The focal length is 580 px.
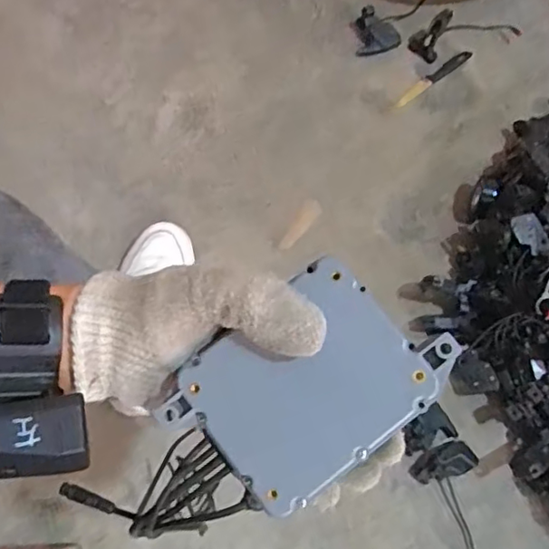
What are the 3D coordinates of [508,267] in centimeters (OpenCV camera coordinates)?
(31.1, -0.9, 77.0)

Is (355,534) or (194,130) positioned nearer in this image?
(355,534)

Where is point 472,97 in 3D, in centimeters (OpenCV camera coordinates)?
(32.8, -29.3, 96.1)

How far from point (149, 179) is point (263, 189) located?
0.567 ft

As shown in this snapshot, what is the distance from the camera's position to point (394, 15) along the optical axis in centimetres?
102.9

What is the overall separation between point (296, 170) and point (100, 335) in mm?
654

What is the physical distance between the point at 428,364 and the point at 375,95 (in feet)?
2.523

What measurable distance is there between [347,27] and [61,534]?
88.9cm

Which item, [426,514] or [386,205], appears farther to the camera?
[386,205]

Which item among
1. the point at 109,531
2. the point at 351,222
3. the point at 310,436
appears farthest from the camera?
the point at 351,222

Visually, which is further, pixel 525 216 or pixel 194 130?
pixel 194 130

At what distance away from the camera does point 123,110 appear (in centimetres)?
90.8

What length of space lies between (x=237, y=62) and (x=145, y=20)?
0.194 meters

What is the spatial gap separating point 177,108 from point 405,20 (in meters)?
0.424

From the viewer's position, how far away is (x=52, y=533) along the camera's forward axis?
27.86 inches

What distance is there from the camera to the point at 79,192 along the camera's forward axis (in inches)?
33.88

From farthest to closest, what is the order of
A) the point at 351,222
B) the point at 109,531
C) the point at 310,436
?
the point at 351,222 → the point at 109,531 → the point at 310,436

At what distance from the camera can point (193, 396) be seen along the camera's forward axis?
276 millimetres

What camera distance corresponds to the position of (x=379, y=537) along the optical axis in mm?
731

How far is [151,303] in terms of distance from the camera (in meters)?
0.278

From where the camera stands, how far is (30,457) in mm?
266

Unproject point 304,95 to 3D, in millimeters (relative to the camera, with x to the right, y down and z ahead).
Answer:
(50, -293, 948)

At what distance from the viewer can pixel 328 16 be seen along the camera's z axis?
101.2 cm
